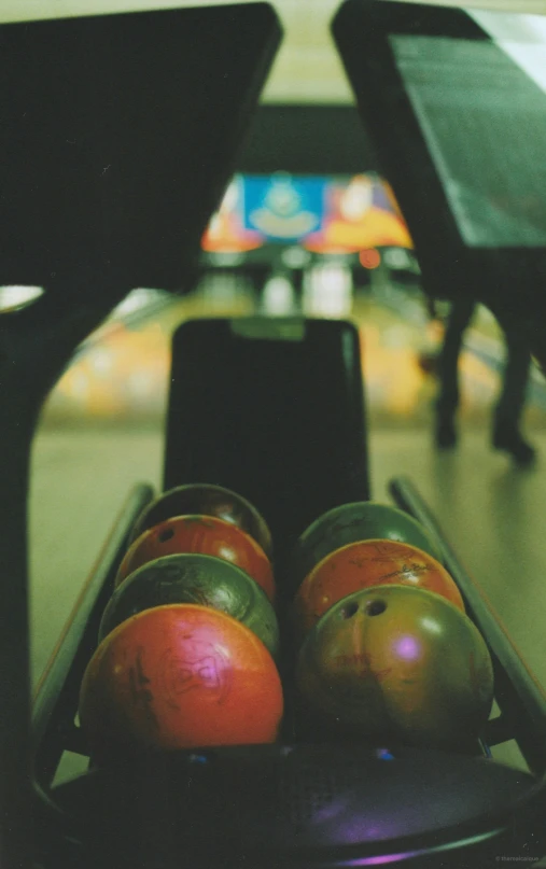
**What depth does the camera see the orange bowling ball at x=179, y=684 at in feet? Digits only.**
4.3

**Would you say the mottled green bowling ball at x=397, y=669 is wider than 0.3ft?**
yes

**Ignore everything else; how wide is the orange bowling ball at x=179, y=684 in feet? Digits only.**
0.7

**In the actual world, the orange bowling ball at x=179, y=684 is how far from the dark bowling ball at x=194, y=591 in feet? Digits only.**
0.4

